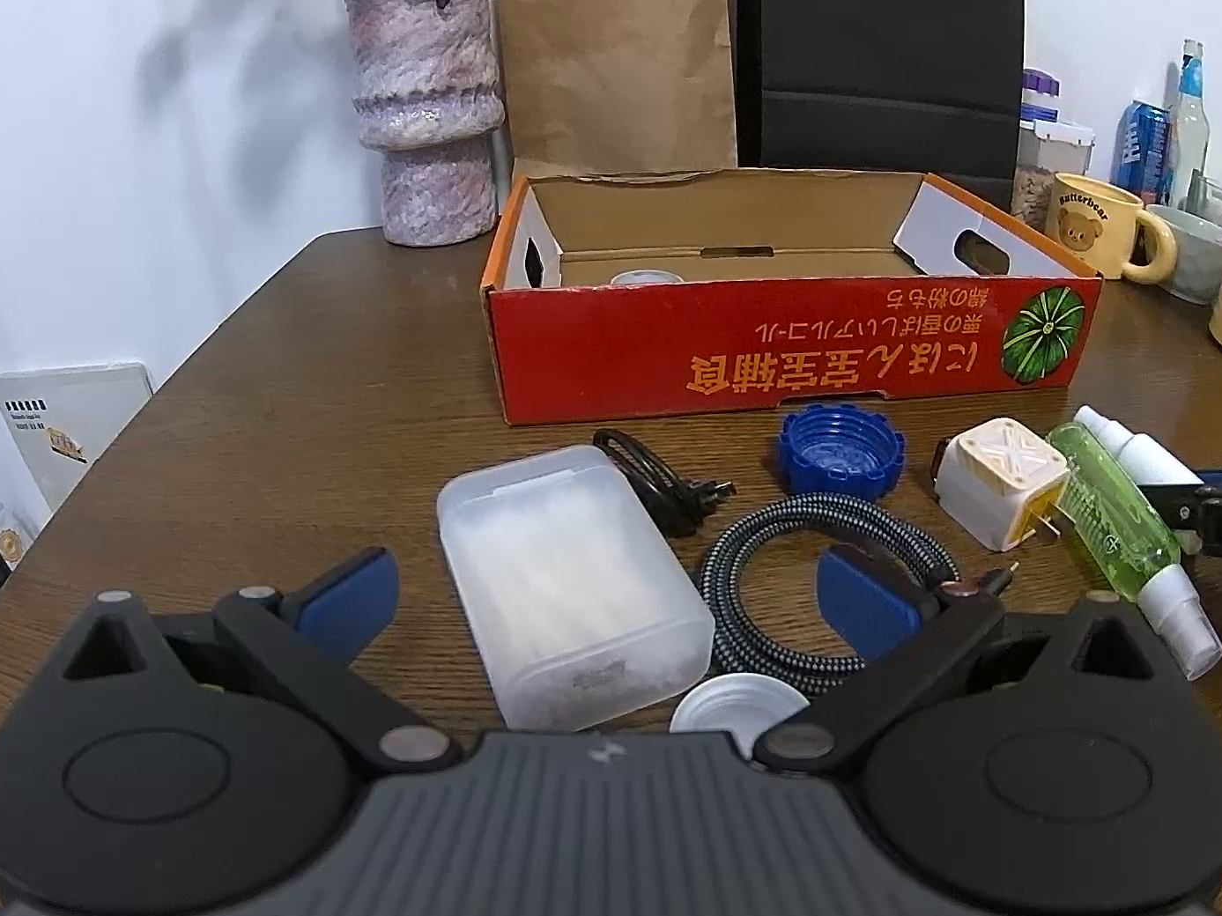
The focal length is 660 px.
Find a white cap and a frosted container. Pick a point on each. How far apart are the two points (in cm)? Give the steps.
White cap: at (743, 705), depth ≈ 16.4 cm
Frosted container: at (591, 623), depth ≈ 17.0 cm
Gap in the image plane ≈ 4.8 cm
Depth gap = 17.0 − 16.4 = 0.6 cm
Total distance = √(gap in the image plane² + depth gap²) = √(4.8² + 0.6²) = 4.8 cm
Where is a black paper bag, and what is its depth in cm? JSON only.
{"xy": [879, 2], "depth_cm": 44.9}
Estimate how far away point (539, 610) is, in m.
0.174
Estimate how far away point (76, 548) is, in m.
0.237
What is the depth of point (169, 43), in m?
0.543
